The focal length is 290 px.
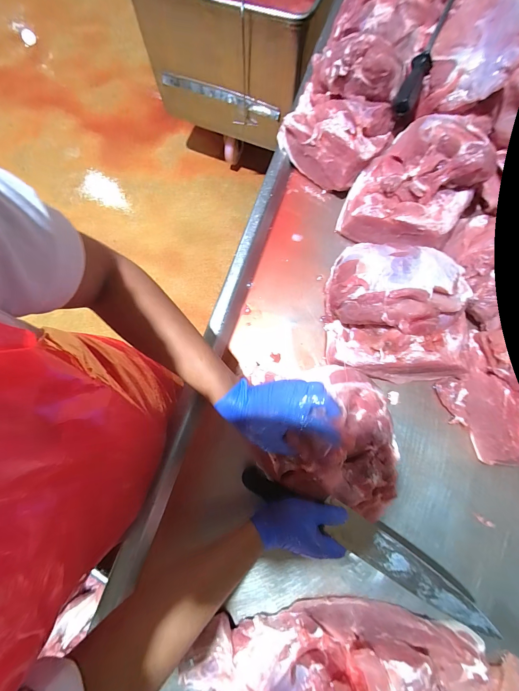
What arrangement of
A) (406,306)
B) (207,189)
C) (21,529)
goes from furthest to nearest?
1. (207,189)
2. (406,306)
3. (21,529)

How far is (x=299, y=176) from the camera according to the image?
0.598 m

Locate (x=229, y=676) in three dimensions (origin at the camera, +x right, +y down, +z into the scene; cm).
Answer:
(-4.2, 45.9, 40.2)

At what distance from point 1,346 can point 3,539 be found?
0.371 ft

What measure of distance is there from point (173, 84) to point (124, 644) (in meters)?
1.567

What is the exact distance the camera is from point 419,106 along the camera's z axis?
0.561 meters

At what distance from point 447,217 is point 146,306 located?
1.677 feet

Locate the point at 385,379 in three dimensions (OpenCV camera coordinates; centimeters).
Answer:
(22.2, 6.0, 51.0)

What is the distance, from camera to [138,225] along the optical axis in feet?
4.726

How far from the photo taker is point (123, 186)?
1.459 m

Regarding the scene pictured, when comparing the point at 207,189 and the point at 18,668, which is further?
the point at 207,189

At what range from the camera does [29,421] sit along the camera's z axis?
171 mm

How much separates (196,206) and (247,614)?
151.4 centimetres

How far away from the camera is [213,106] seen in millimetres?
1139

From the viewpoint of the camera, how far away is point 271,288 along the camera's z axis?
55.9cm

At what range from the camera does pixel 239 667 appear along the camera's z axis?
40.2cm

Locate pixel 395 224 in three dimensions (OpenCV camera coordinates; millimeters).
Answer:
(233, -207, 496)

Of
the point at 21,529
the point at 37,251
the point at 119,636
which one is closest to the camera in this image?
the point at 21,529

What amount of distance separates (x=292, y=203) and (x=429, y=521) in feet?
2.038

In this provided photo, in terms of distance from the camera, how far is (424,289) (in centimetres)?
42.5

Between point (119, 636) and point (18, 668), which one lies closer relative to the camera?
point (18, 668)

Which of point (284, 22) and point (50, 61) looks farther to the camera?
point (50, 61)
